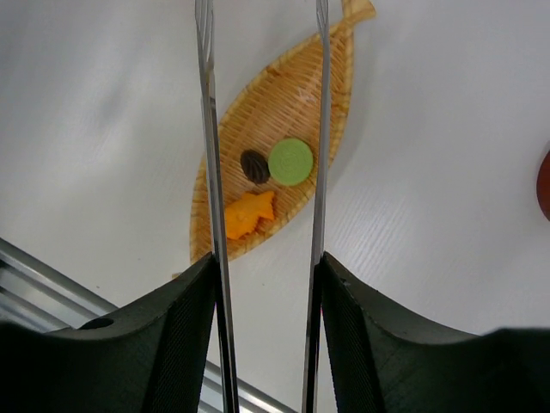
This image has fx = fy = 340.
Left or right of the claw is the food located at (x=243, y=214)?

left

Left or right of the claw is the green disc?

right

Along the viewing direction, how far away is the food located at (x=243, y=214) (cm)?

31.9 centimeters

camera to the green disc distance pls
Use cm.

31.5 centimeters

